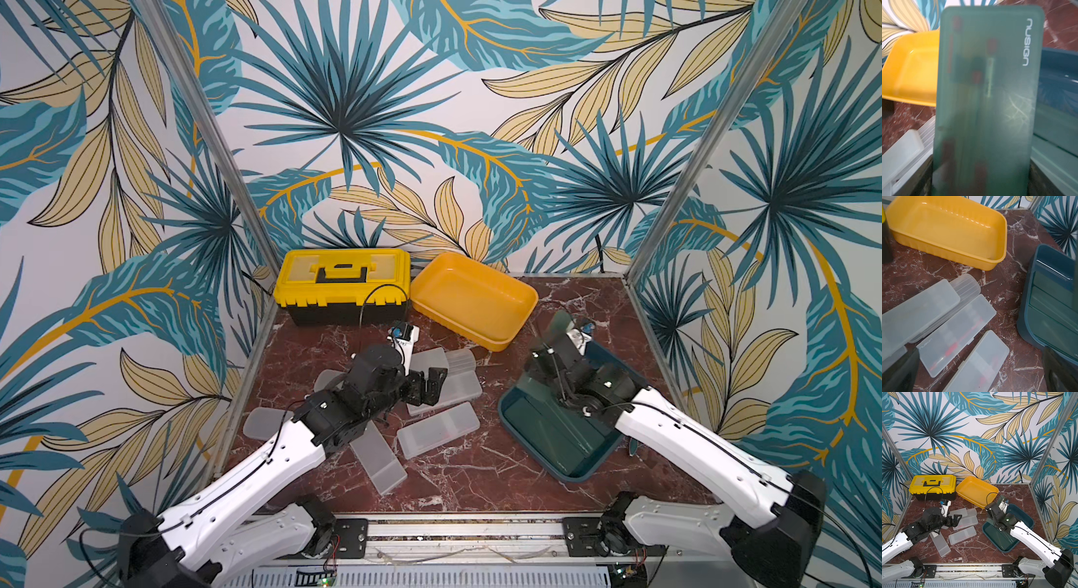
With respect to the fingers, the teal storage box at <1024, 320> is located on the right.
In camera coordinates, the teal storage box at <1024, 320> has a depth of 301 mm.
